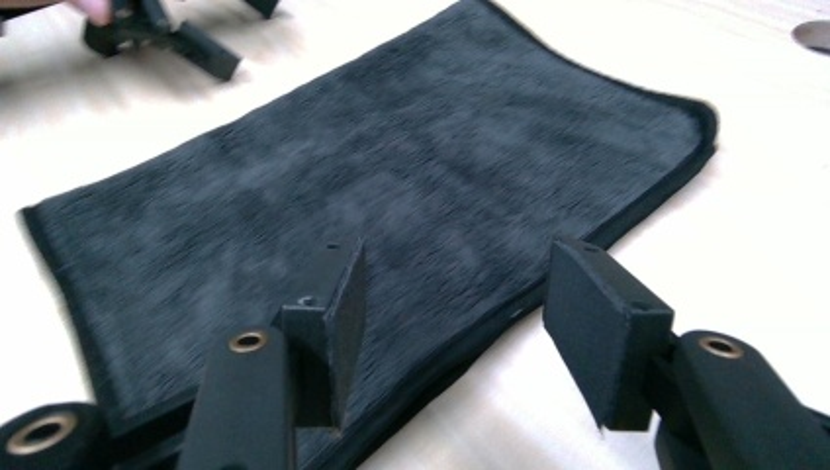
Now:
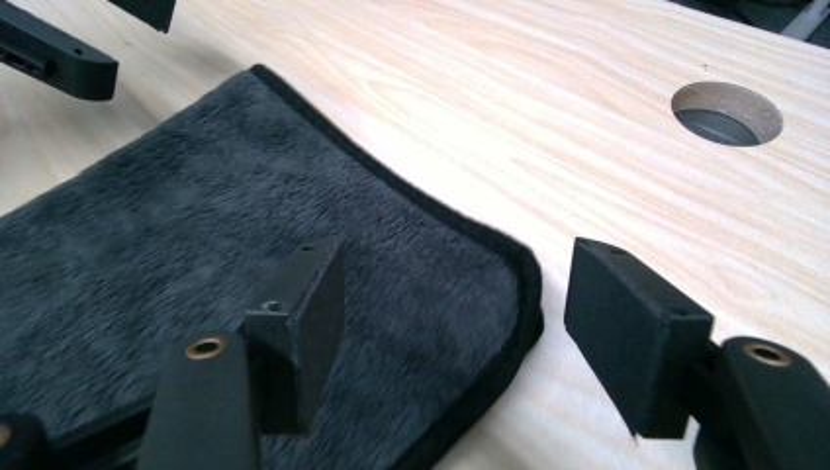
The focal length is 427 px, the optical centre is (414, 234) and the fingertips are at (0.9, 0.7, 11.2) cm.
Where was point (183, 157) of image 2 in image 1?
[428, 50]
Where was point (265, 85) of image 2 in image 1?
[486, 6]
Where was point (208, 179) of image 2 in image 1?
[447, 65]
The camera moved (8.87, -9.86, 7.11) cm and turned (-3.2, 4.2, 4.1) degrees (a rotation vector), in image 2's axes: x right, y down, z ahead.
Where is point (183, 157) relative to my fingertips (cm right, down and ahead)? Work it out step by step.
Match in image 1: (428, 50)
Lens distortion: small
With the camera's turn undone = (428, 50) rotated by (3.2, -4.2, -4.1) degrees = (382, 21)
Parallax in x = 382 - 183 = 199 px
Pixels from centre = 382 - 414 = -32 px
Depth = (focal length * move right - pixels from centre * move ahead) / parallax = (427 * 8.87 - (-32) * 7.11) / 199 = (3787.49 - (-227.52)) / 199 = 4015.01 / 199 = 20.2 cm
Right of the camera = (x - centre x) * depth / focal length = (183 - 414) * 20.2 / 427 = -10.9 cm
Down from the camera = (y - centre y) * depth / focal length = (157 - 234) * 20.2 / 427 = -3.6 cm
Offset = (right, down, depth) - fingertips = (-10.9, -3.6, 20.2) - (0.9, 0.7, 11.2) = (-11.8, -4.3, 9.0) cm
Is that point where the fingertips would close? no
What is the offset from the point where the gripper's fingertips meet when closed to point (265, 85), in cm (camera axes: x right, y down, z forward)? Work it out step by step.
Match in image 1: (486, 6)
Lens distortion: small
With the camera's turn undone = (486, 6) rotated by (3.2, -4.2, -4.1) degrees = (438, -27)
Parallax in x = 438 - 265 = 173 px
Pixels from centre = 438 - 414 = 24 px
Depth = (focal length * move right - pixels from centre * move ahead) / parallax = (427 * 8.87 - 24 * 7.11) / 173 = (3787.49 - 170.64) / 173 = 3616.85 / 173 = 20.9 cm
Right of the camera = (x - centre x) * depth / focal length = (265 - 414) * 20.9 / 427 = -7.3 cm
Down from the camera = (y - centre y) * depth / focal length = (85 - 234) * 20.9 / 427 = -7.3 cm
Offset = (right, down, depth) - fingertips = (-7.3, -7.3, 20.9) - (0.9, 0.7, 11.2) = (-8.2, -8.0, 9.7) cm
Is that point where the fingertips would close? no
